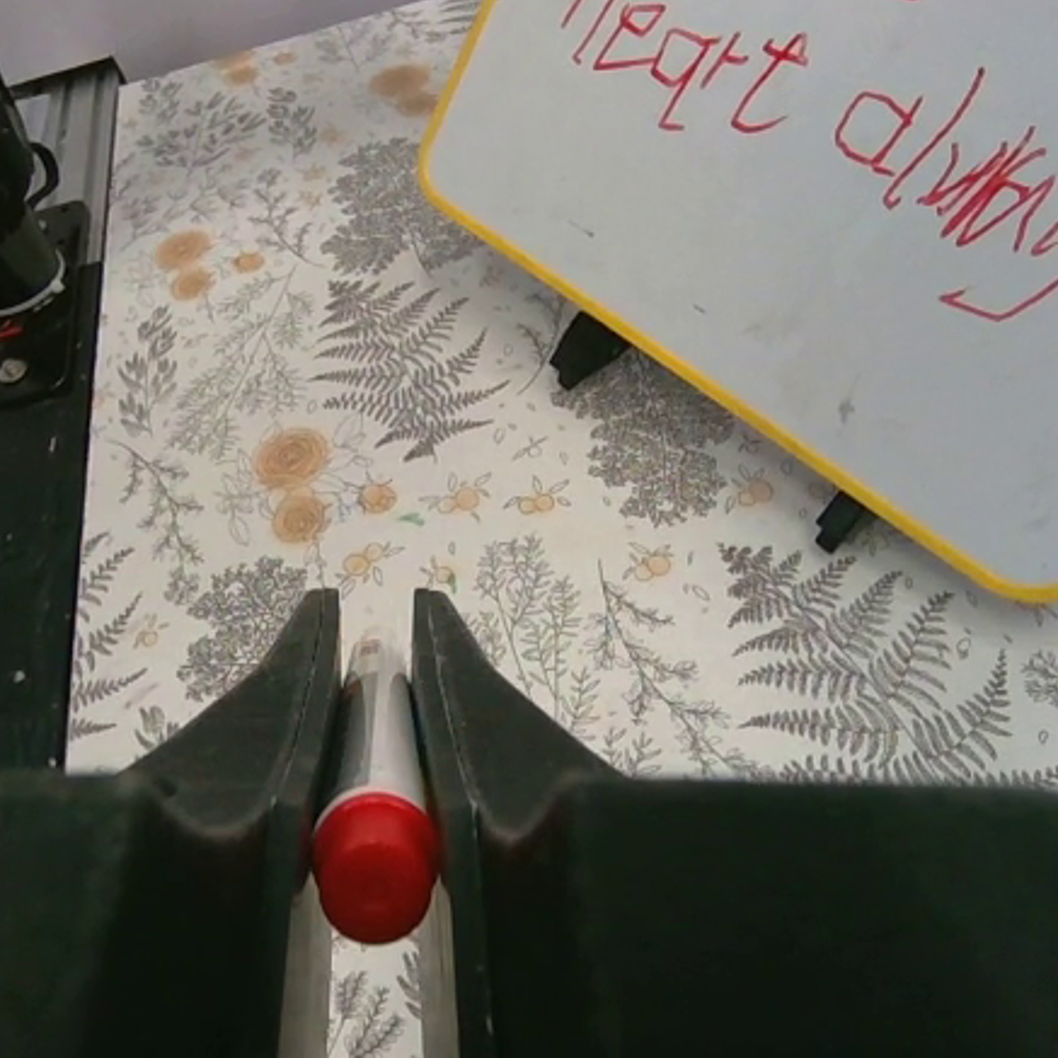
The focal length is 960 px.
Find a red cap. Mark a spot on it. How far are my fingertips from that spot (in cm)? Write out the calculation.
Where the fingertips would meet: at (381, 610), depth ~ 14.9 cm
Red cap: at (376, 841), depth ~ 7.4 cm
Ahead = object depth - fingertip depth = 7.4 - 14.9 = -7.5 cm
Right of the fingertips ~ 0.0 cm
Down from the fingertips ~ 0.9 cm
Distance = sqrt(ahead**2 + right**2 + down**2) = sqrt((-7.5)**2 + 0.0**2 + 0.9**2) = 7.6 cm
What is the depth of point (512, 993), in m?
0.06
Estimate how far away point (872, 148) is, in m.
0.36
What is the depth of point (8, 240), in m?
0.57
